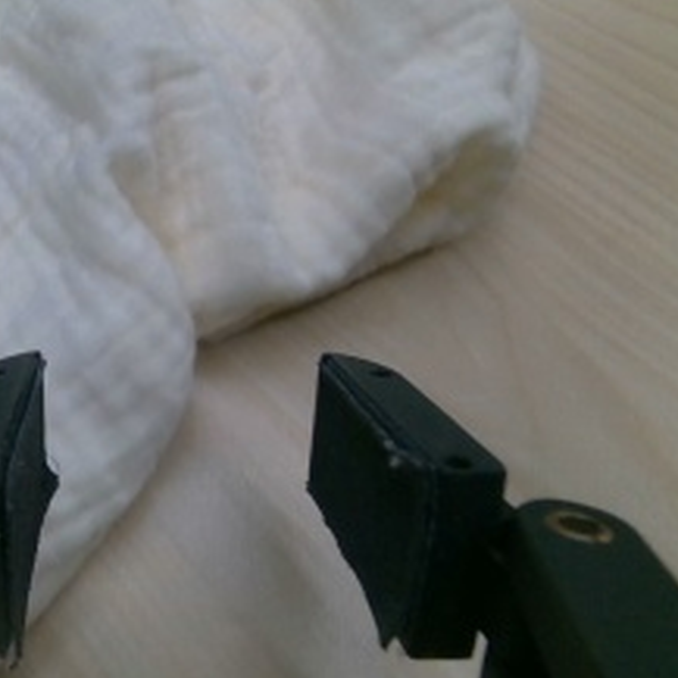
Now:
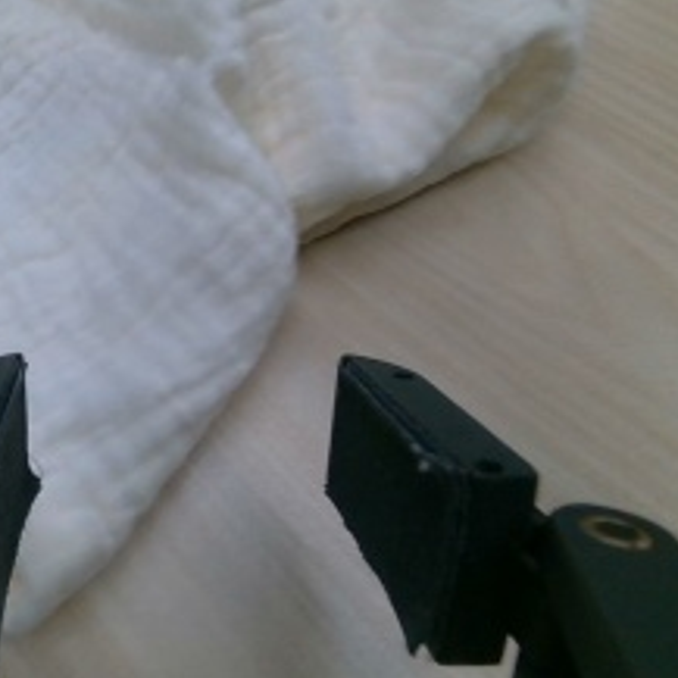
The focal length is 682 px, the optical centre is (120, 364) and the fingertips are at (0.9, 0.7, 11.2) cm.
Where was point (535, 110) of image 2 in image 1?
[476, 203]
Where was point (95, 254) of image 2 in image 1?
out of view
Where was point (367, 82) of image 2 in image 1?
[291, 167]
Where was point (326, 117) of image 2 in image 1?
[234, 213]
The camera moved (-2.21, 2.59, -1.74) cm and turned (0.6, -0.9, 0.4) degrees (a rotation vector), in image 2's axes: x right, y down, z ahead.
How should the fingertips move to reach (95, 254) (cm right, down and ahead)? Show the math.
Same point in image 1: out of view, so can't triangulate
Depth: about 16.7 cm
Right of the camera = (x - centre x) * depth / focal length = (95 - 120) * 16.7 / 682 = -0.6 cm
Down from the camera = (y - centre y) * depth / focal length = (254 - 364) * 16.7 / 682 = -2.7 cm
Offset = (right, down, depth) - fingertips = (-0.6, -2.7, 16.7) - (0.9, 0.7, 11.2) = (-1.5, -3.4, 5.5) cm
Between the fingers? no
